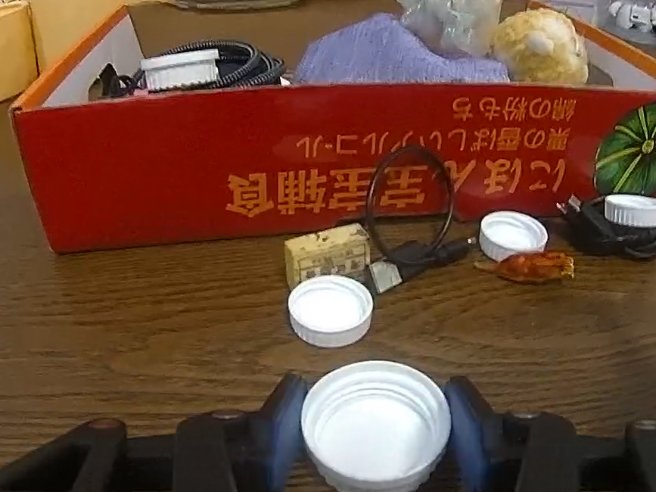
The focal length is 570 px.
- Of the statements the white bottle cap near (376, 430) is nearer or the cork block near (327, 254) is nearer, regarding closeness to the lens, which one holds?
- the white bottle cap is nearer
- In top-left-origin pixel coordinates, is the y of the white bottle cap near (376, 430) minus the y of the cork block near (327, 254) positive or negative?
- positive
